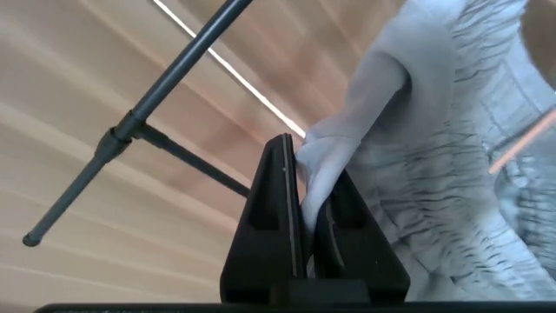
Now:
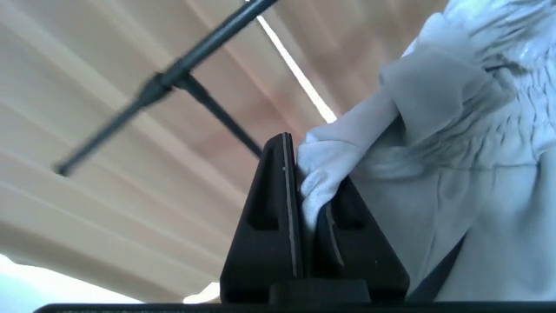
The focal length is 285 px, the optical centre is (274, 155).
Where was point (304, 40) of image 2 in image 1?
[256, 63]
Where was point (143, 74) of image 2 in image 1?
[105, 122]
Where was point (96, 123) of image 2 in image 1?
[67, 177]
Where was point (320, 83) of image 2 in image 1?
[280, 100]
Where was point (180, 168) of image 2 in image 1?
[161, 205]
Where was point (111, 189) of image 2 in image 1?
[95, 239]
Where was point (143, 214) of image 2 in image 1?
[133, 257]
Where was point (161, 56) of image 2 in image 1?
[119, 102]
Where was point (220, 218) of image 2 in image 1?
[211, 246]
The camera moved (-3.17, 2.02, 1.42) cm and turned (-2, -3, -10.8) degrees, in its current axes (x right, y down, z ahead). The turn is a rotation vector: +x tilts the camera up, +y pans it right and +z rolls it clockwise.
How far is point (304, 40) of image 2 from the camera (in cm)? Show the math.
Match in image 1: (256, 63)
Lens distortion: small
Without the rotation = (256, 63) rotated by (2, 3, 10.8) degrees = (289, 52)
Disparity in x = 289 − 304 = -15 px
Pixels from centre = 289 − 274 = 15 px
Depth = (focal length × move right − pixels from centre × move ahead) / disparity = (285 × (-3.17) − 15 × 1.42) / (-15) = (-903.45 − 21.3) / (-15) = -924.75 / (-15) = 61.6 cm
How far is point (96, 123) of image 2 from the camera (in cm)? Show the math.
Match in image 1: (67, 177)
Lens distortion: small
Without the rotation = (67, 177) rotated by (2, 3, 10.8) degrees = (89, 130)
Disparity in x = 89 − 96 = -7 px, too small to triangulate
Depth by eye ≈ 76.6 cm
